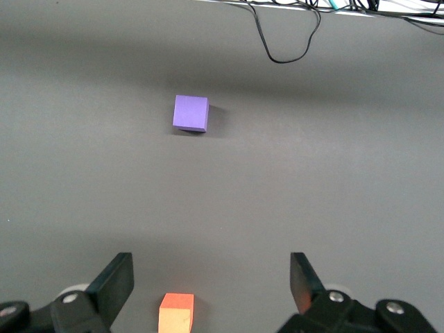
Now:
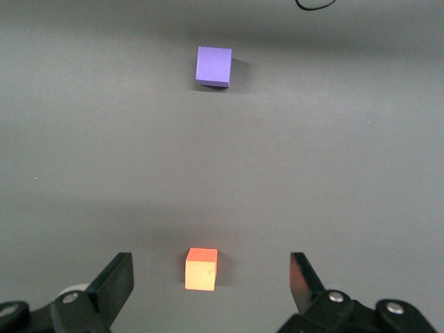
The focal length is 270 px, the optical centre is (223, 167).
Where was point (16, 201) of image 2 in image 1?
out of view
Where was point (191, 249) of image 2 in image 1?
[167, 295]
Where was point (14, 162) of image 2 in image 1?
out of view
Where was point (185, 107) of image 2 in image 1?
[163, 150]
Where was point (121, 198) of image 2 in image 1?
[96, 240]
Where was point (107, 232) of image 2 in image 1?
[79, 277]
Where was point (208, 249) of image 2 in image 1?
[184, 294]
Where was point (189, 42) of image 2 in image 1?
[168, 91]
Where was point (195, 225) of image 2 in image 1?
[172, 269]
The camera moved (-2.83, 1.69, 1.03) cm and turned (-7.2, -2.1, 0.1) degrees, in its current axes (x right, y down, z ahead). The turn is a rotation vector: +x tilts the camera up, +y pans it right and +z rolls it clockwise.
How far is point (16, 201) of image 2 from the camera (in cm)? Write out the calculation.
Match in image 1: out of view, so can't triangulate
Depth ≈ 60.2 cm
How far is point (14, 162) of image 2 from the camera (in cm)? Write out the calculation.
Match in image 1: out of view, so can't triangulate
Depth ≈ 59.1 cm
